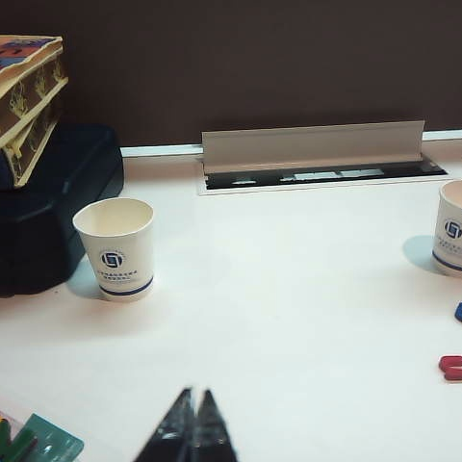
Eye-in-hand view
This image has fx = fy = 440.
| the cup located at (113, 226) side relative to gripper (left/right) | left |
| the cup located at (113, 226) forward separation from fingertips along the gripper's pointing direction | 322 mm |
